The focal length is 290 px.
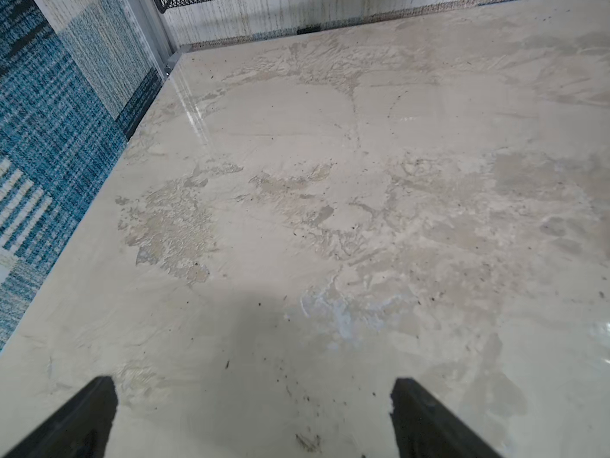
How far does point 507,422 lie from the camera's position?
0.156 metres

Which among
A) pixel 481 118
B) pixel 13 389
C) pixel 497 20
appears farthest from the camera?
pixel 497 20

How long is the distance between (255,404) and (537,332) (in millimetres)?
156

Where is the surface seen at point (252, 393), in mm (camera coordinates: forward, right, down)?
(168, -32, 90)

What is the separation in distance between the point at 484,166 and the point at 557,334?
0.113m

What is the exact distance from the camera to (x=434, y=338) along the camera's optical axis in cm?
17.8

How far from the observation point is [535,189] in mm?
223

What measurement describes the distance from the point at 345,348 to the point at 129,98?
16.91 inches

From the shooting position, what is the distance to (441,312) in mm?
185

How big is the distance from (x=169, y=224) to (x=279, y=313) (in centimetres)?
12.7

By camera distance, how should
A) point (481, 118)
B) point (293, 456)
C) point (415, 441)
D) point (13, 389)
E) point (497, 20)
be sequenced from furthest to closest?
point (497, 20) > point (481, 118) > point (13, 389) > point (293, 456) > point (415, 441)

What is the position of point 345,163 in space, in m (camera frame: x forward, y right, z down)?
(0.256, 0.032, -0.053)

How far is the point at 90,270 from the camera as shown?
0.735ft

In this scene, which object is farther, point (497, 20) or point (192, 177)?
point (497, 20)

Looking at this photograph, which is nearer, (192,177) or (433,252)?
(433,252)

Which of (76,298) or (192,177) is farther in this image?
(192,177)

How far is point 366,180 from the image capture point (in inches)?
9.58

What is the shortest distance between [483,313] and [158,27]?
50.9 centimetres

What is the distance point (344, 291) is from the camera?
19.6cm

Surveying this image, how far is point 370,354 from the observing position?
0.175 metres

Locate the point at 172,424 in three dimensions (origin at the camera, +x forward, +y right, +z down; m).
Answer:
(0.161, -0.079, 0.109)

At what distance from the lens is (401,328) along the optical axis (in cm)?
18.2

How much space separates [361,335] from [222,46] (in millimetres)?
413
